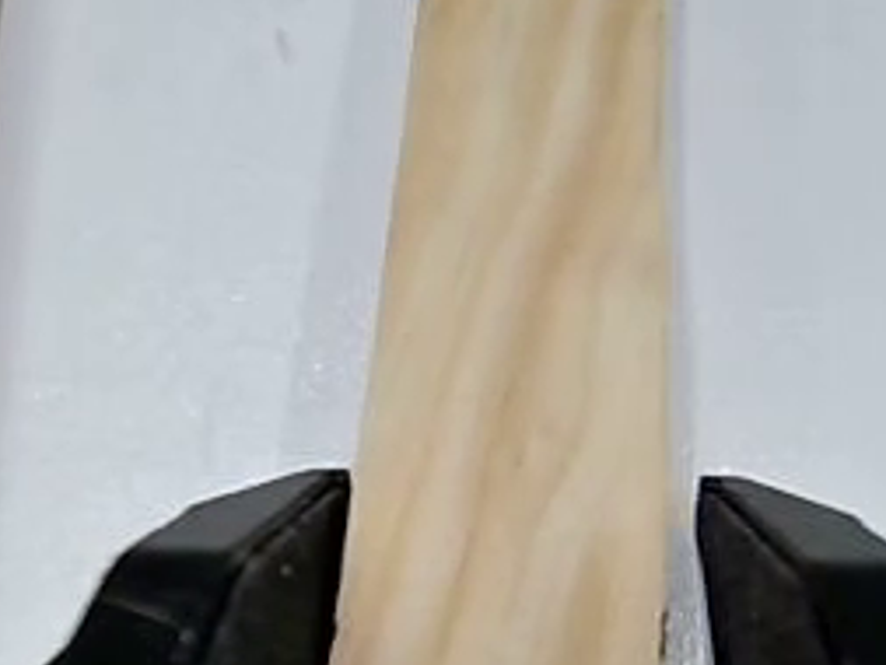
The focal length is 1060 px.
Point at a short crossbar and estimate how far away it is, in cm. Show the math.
Pixel: (513, 400)
Opposite edges: (363, 441), (673, 478)
Size in the image = √((673 − 363)² + (478 − 441)²) = 312 px
True size ≈ 2.7 cm
Depth = focal length × true size ÷ size in the image = 1060 × 2.7 ÷ 312 = 9.2 cm
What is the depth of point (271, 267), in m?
0.114
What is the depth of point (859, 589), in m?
0.073
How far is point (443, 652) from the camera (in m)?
0.083
